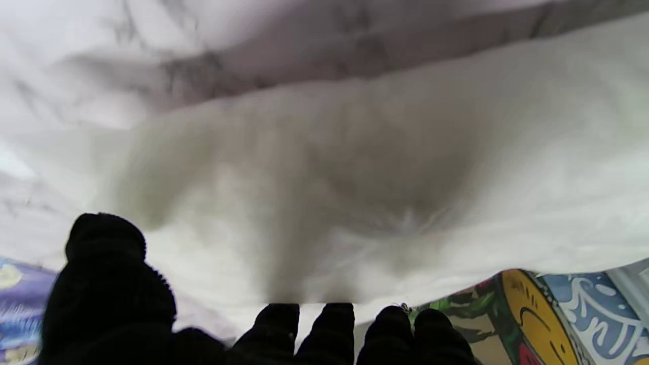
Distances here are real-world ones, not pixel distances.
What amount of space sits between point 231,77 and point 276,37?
1.26 inches

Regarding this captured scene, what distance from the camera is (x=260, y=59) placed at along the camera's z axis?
0.143 metres

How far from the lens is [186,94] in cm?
15.1

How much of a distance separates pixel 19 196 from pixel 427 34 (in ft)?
0.915

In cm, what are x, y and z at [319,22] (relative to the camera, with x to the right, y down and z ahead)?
(0.1, -8.3, 13.5)

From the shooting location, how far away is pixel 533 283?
2.252 ft

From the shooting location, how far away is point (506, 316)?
673 millimetres

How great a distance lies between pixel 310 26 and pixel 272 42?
20mm

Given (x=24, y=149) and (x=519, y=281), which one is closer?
(x=24, y=149)

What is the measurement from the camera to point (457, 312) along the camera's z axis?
0.705 m

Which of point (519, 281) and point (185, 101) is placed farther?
point (519, 281)

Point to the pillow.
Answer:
[355,178]

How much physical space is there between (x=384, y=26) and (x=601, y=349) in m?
0.867

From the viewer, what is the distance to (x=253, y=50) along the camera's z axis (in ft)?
0.458

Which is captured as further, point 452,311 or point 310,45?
point 452,311

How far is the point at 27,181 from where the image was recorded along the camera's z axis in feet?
0.577

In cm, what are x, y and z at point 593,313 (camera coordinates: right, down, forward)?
(63.9, 27.9, 63.1)

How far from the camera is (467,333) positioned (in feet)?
2.232
